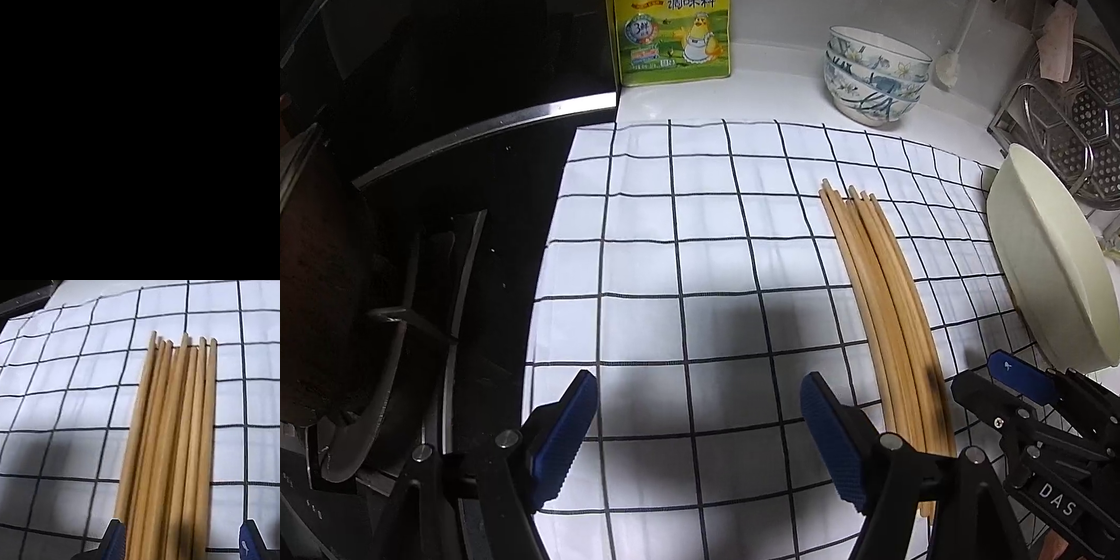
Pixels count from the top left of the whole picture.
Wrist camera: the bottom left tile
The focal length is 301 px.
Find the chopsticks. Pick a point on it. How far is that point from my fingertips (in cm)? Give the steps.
Where the fingertips would meet: pixel (184, 543), depth: about 12.9 cm
Chopsticks: pixel (168, 498), depth: about 17.6 cm
Forward = object depth - fingertip depth = 17.6 - 12.9 = 4.7 cm
Right of the fingertips: about -0.9 cm
Down from the fingertips: about -1.4 cm
Total distance = sqrt(forward^2 + right^2 + down^2) = sqrt(4.7^2 + (-0.9)^2 + (-1.4)^2) = 5.0 cm
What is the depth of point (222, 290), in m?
0.243
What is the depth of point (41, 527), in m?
0.182
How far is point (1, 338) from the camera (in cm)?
28.3
